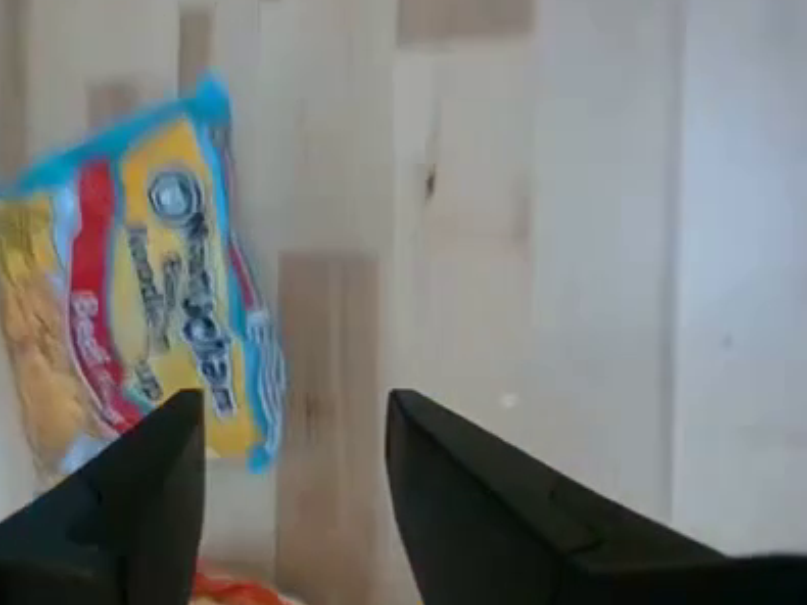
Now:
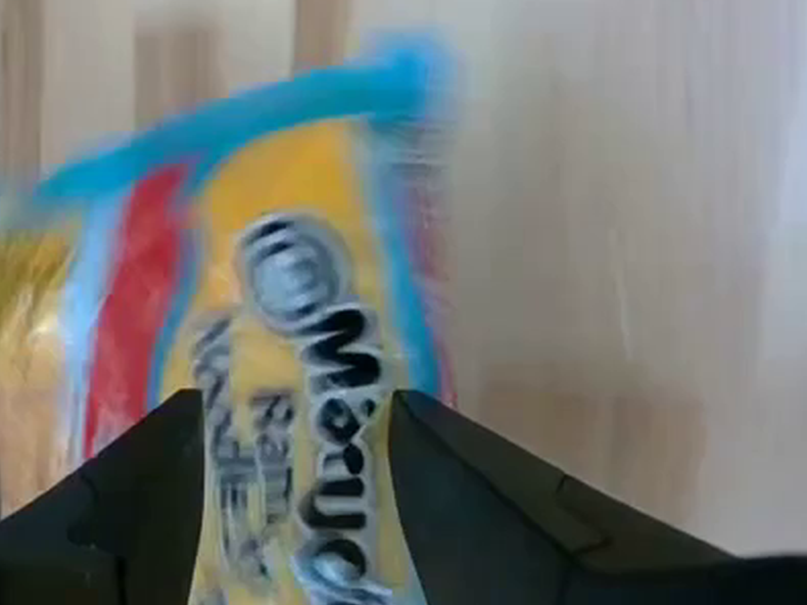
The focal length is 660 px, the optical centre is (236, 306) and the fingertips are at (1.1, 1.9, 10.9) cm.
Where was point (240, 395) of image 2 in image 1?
[156, 262]
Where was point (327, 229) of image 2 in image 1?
[188, 173]
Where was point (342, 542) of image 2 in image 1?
[203, 317]
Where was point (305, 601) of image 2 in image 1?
[189, 351]
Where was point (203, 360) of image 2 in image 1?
[134, 248]
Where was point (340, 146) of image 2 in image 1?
[188, 130]
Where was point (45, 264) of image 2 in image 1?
[36, 224]
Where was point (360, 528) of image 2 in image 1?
[210, 309]
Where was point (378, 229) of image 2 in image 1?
[211, 170]
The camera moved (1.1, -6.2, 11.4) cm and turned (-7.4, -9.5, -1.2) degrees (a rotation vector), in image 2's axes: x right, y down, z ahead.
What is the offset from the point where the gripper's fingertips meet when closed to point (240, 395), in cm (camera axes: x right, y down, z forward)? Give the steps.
Same point in image 1: (156, 262)
Lens distortion: small
Corrected for the turn = (156, 262) rotated by (7.4, 9.5, 1.2) degrees = (267, 175)
Parallax in y = 175 - 395 = -220 px
Pixels from centre = 175 - 306 = -131 px
Depth = (focal length · move down - pixels from centre · move ahead) / parallax = (660 · (-6.2) - (-131) · 11.4) / (-220) = (-4092 - (-1493.4)) / (-220) = -2598.6 / (-220) = 11.8 cm
Right of the camera = (x - centre x) · depth / focal length = (240 - 236) · 11.8 / 660 = 0.1 cm
Down from the camera = (y - centre y) · depth / focal length = (395 - 306) · 11.8 / 660 = 1.6 cm
From the fingertips = (right, down, depth) - fingertips = (0.1, 1.6, 11.8) - (1.1, 1.9, 10.9) = (-1.0, -0.3, 0.9) cm
Between the fingers? maybe
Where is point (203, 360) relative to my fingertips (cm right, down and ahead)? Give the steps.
Same point in image 1: (134, 248)
Lens distortion: small
Corrected for the turn = (134, 248) rotated by (7.4, 9.5, 1.2) degrees = (246, 161)
Parallax in y = 161 - 360 = -199 px
Pixels from centre = 161 - 306 = -145 px
Depth = (focal length · move down - pixels from centre · move ahead) / parallax = (660 · (-6.2) - (-145) · 11.4) / (-199) = (-4092 - (-1653)) / (-199) = -2439 / (-199) = 12.3 cm
Right of the camera = (x - centre x) · depth / focal length = (203 - 236) · 12.3 / 660 = -0.6 cm
Down from the camera = (y - centre y) · depth / focal length = (360 - 306) · 12.3 / 660 = 1.0 cm
From the fingertips = (right, down, depth) - fingertips = (-0.6, 1.0, 12.3) - (1.1, 1.9, 10.9) = (-1.7, -0.9, 1.4) cm
Between the fingers? no
